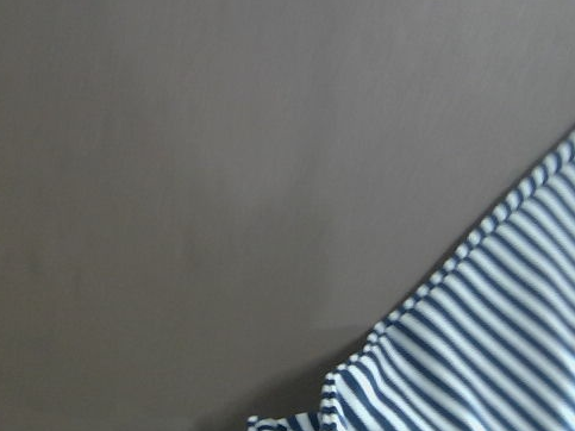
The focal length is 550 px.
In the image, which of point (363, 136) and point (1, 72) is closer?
point (1, 72)

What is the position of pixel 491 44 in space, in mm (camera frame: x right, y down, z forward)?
(67, -56, 186)

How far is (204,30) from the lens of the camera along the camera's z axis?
160mm

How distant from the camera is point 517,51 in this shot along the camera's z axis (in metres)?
0.188

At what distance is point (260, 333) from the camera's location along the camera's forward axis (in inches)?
6.77

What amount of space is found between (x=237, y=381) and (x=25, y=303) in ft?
0.219

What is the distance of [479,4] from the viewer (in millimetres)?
183

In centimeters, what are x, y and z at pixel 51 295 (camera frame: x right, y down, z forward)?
(-6.7, 2.3, 15.5)

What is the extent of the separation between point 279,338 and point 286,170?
0.171 feet

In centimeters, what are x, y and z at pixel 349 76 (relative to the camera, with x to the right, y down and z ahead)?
(1.9, -4.3, 17.3)

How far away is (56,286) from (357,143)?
100 mm

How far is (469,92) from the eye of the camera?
0.185m

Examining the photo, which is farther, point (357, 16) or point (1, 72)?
point (357, 16)

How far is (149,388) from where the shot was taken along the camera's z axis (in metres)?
0.164

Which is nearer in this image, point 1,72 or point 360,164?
point 1,72

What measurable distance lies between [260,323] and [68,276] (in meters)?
0.059

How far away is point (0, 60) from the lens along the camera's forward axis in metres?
0.146

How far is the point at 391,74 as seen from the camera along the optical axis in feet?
0.581

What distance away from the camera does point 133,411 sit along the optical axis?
16.3cm

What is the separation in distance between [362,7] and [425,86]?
3.2 centimetres

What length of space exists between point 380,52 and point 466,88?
0.032m
